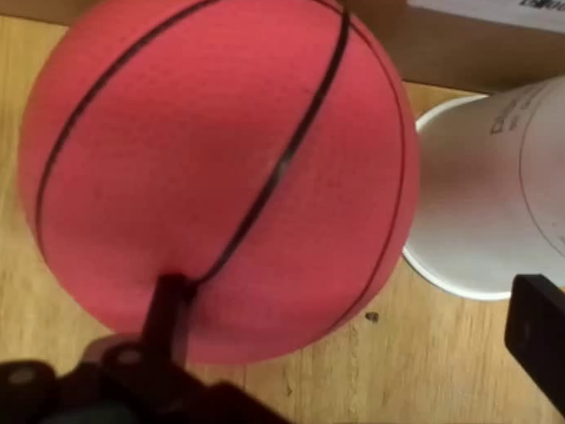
I wonder if the surface at (535, 271) is further away from the camera than the surface at (66, 155). True or false?
true
What's the z-distance of the pinkish-red basketball near (219, 150) from the camera? I need it in centimeters. Leave out the unit.
13.9
Is the surface at (84, 277) farther from the camera than the surface at (489, 267), or is it the other way around?
surface at (489, 267)
Is the surface at (484, 368) out past 12 cm from the camera? True or false?
true
Let me know the depth of the surface at (255, 281). I need it in centimeters. Leave out the unit.
14.8
